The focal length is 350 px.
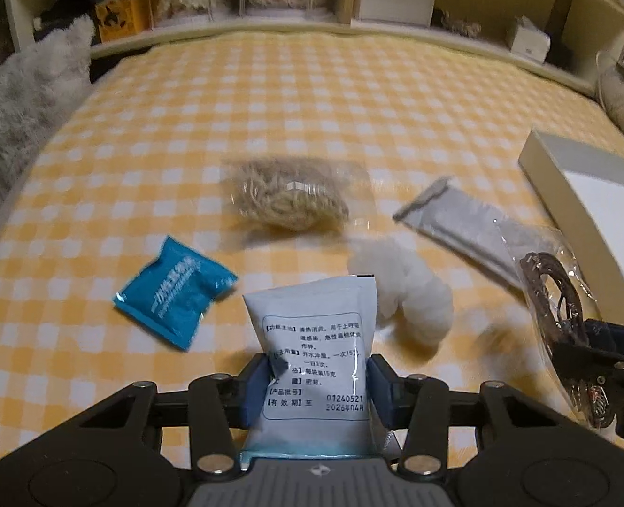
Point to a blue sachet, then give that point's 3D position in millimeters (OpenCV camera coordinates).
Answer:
[174,294], at (-87, 25, 211)

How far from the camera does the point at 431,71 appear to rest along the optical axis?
19.60 inches

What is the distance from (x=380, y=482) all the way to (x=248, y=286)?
7.65 inches

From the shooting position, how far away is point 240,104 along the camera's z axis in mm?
378

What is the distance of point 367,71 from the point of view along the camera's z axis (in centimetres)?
47.1

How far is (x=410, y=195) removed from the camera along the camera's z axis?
315mm

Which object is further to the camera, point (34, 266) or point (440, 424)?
point (34, 266)

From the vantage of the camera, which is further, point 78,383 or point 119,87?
point 119,87

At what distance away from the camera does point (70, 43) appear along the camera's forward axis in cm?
43.7

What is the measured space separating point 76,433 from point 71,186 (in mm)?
300

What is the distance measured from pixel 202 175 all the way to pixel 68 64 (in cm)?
46.2

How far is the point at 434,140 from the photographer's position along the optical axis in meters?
0.376

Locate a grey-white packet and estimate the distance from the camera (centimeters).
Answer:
(455, 229), 27.7 centimeters

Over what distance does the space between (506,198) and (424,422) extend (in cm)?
33.2

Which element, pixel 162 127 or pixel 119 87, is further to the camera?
pixel 119 87

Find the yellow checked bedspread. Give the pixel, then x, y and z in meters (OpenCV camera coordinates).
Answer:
(272, 93), at (-0.049, -0.198, 0.399)

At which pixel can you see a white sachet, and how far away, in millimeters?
[314,332], 145 millimeters

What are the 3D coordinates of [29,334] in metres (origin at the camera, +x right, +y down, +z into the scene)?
(-0.206, 0.053, 0.188)

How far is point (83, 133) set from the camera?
1.061 feet

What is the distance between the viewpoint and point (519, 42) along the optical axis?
1.995ft

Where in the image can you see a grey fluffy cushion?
(23, 96)

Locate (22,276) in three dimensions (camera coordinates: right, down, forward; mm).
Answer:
(-238, 13, 215)
